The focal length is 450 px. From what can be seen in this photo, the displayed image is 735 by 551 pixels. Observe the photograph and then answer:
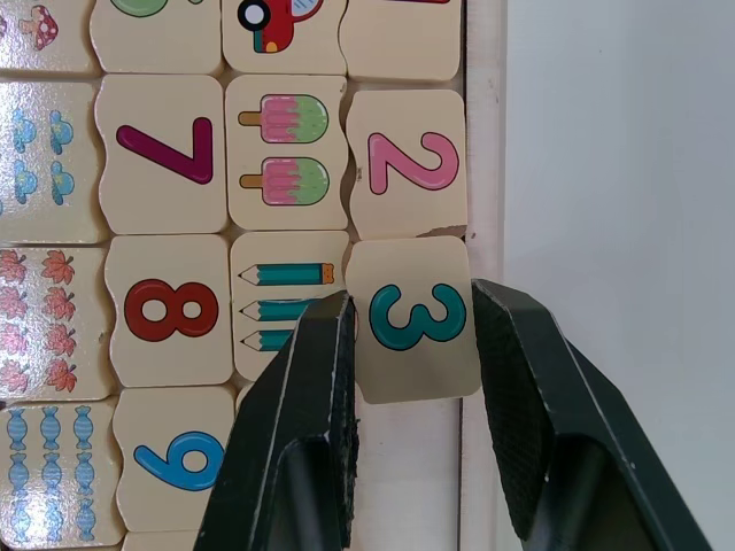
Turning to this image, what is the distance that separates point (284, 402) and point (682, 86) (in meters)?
0.122

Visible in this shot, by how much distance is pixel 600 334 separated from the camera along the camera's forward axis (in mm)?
116

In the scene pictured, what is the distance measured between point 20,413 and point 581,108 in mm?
154

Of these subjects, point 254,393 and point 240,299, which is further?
point 240,299

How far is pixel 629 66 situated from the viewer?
0.361 feet

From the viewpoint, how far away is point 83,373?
0.342 ft

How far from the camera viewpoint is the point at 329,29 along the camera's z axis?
101 mm

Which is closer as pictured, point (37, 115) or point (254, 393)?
point (254, 393)

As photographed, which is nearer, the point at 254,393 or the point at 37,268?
the point at 254,393

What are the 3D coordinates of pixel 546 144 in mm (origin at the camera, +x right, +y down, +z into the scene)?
(44, -32, 110)

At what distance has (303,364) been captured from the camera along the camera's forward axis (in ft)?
0.234

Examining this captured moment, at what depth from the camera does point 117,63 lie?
0.099m

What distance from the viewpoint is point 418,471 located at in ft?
0.377

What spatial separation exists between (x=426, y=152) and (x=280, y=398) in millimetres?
66

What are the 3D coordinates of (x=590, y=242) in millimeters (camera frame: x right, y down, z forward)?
(56, -8, 114)

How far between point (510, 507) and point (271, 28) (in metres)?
0.108

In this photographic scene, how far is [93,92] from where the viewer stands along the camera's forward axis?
0.325 feet

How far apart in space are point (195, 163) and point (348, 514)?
7.9 cm

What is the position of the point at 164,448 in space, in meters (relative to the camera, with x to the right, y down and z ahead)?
(-0.049, 0.042, 0.107)

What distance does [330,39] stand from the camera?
0.332 feet

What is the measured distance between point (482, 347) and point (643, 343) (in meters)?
0.055
